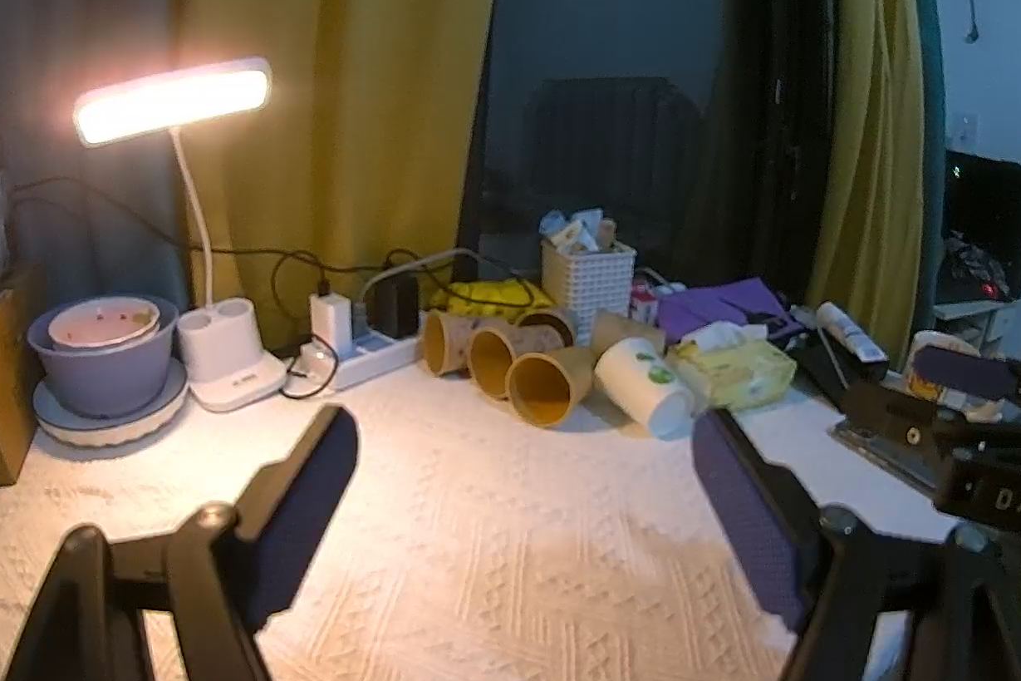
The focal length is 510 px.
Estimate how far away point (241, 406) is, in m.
0.429
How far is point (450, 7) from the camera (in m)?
0.481
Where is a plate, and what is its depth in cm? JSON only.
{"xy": [139, 418], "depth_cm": 33.8}
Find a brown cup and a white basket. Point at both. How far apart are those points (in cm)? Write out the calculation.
Brown cup: pixel (494, 347), depth: about 52.0 cm
White basket: pixel (591, 283), depth: about 63.0 cm
Gap in the image plane: about 13.2 cm
Depth gap = 63.0 - 52.0 = 11.0 cm
Total distance = sqrt(gap in the image plane^2 + depth gap^2) = sqrt(13.2^2 + 11.0^2) = 17.2 cm
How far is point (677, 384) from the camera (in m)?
0.431
